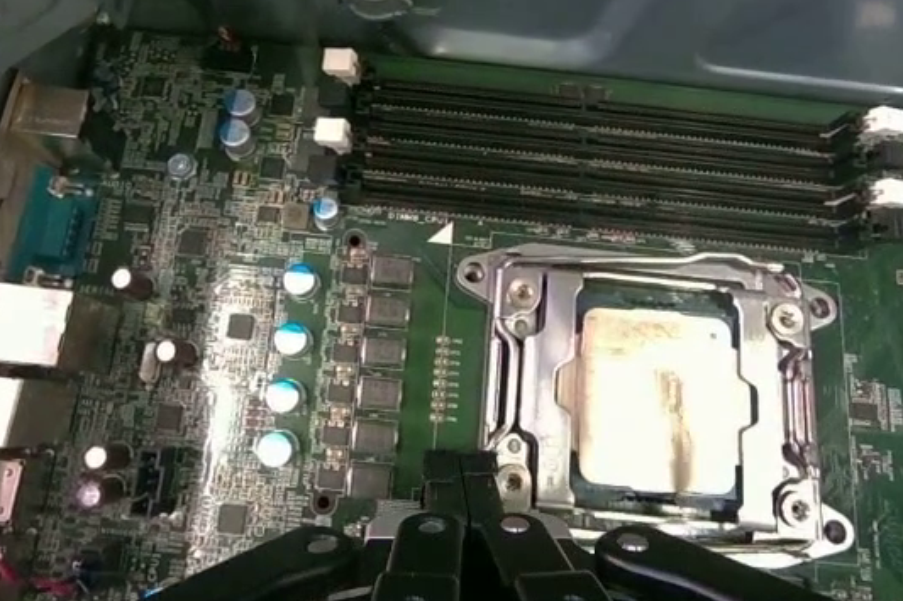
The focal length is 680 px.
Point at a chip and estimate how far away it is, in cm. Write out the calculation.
Location: (368, 478)
Endpoints: (346, 480), (390, 480)
Apparent size = 390 - 346 = 44 px
Real size ≈ 1.1 cm
Distance = focal length × real size / apparent size = 680 × 1.1 / 44 = 17.0 cm
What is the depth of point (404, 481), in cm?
16.4
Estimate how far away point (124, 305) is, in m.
0.173
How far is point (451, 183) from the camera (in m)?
0.184
